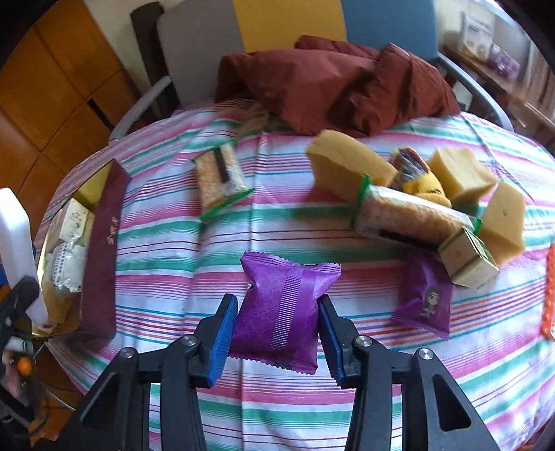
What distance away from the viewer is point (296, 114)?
9.83 inches

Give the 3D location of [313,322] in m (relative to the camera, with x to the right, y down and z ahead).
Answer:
(0.018, 0.047, 0.098)

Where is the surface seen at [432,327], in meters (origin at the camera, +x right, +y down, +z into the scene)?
(0.122, 0.077, 0.123)

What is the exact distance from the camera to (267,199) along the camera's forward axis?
8.78 inches

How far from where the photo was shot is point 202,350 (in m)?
0.068

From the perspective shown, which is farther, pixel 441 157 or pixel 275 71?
pixel 275 71

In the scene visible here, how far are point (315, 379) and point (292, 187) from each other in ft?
0.605

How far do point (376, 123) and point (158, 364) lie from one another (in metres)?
0.289

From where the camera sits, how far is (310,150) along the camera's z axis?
0.175 m

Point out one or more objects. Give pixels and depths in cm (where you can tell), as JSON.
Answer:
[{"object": "box", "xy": [101, 256], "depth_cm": 20.9}, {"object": "purple snack packet", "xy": [279, 313], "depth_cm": 9.9}, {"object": "striped tablecloth", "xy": [164, 242], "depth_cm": 22.5}, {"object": "small carton", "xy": [469, 256]}, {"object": "dark red cloth", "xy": [328, 81], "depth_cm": 23.0}]

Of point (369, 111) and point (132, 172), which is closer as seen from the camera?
point (369, 111)

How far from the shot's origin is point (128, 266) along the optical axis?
0.222m

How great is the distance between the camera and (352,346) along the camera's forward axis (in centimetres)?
7.1

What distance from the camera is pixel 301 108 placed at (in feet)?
0.812

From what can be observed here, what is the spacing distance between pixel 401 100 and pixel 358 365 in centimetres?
29.6

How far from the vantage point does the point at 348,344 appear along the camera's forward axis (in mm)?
72

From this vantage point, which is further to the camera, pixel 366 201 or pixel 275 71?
pixel 275 71

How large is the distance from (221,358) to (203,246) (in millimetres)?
151
